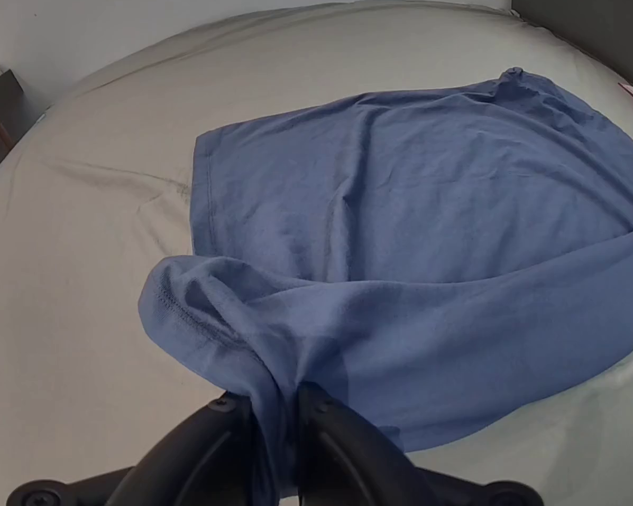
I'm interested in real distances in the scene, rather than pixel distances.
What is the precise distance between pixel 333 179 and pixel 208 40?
78.9 centimetres

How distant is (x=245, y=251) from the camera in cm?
24.4

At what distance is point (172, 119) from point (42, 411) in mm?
446

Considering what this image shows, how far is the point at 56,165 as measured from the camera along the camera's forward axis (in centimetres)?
40.5

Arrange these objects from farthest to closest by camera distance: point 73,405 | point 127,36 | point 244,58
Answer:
point 127,36 → point 244,58 → point 73,405

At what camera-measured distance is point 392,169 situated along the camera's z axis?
291 millimetres

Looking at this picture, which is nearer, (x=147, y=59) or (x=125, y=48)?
(x=147, y=59)

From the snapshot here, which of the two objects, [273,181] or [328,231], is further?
[273,181]

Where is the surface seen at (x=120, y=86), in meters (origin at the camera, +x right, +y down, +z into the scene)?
(-0.516, -0.464, 0.615)

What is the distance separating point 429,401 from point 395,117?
12.81 inches

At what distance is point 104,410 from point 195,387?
83 mm

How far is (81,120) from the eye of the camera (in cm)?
52.3

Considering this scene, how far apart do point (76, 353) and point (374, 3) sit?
4.099 feet

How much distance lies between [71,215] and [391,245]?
39.4cm

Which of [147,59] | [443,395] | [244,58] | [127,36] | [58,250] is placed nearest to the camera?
[443,395]

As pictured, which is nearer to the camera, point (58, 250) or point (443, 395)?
point (443, 395)

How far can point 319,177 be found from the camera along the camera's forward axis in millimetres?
293

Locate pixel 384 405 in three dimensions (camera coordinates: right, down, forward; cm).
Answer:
(3.4, 7.2, 12.9)

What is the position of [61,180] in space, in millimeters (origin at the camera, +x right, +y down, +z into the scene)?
(-420, -125, 367)

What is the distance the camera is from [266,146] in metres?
0.333

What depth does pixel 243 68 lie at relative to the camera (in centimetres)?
51.1

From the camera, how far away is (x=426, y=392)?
13.1 cm

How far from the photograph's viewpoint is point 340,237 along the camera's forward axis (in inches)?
9.48
